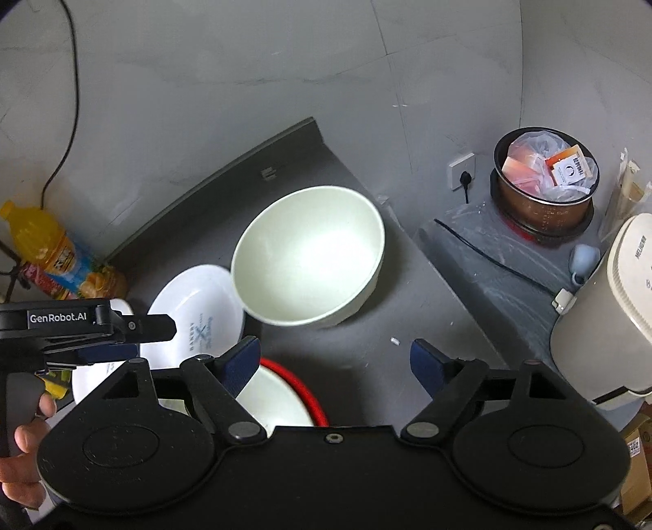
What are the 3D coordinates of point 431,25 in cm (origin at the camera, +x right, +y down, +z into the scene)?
(16.4, -40.6, 36.9)

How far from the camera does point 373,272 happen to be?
0.741ft

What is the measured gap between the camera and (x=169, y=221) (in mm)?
438

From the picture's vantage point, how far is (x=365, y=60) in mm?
390

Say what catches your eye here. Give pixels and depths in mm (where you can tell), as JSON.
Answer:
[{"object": "cream rice cooker", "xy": [611, 310]}, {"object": "wall socket", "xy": [459, 168], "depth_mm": 656}]

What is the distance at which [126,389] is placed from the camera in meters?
0.068

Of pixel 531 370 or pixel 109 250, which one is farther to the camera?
pixel 109 250

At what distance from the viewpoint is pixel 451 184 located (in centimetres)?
68.8

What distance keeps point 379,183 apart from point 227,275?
0.387 metres

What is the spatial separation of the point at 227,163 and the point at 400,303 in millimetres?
332

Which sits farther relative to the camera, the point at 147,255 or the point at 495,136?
the point at 495,136

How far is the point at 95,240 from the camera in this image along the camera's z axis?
399 millimetres

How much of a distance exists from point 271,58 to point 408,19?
0.761 ft

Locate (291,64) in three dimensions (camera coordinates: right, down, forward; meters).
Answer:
(-0.059, -0.285, 0.354)

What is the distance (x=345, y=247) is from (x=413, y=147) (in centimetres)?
36.5

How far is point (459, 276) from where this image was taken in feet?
1.717

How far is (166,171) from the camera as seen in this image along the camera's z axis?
1.274ft

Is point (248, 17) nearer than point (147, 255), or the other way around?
point (248, 17)
